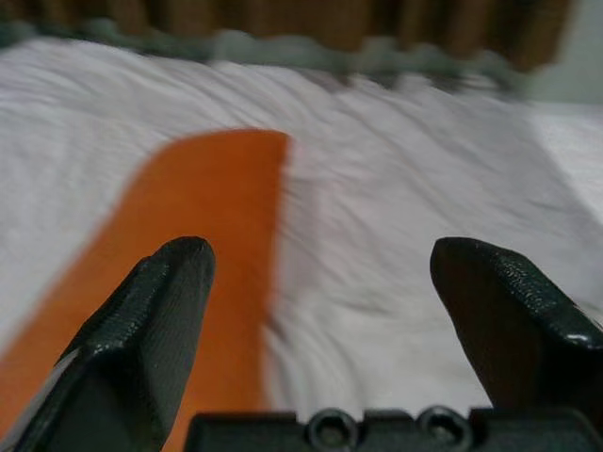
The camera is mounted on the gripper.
Between pixel <193, 335> and pixel <538, 239>, the greater distance from the camera belongs to pixel <538, 239>.
Measured from the camera, pixel <315, 20> is eighty-five centimetres away.
Of pixel <528, 94> and pixel <347, 266>, the one with the larger depth is pixel <528, 94>.
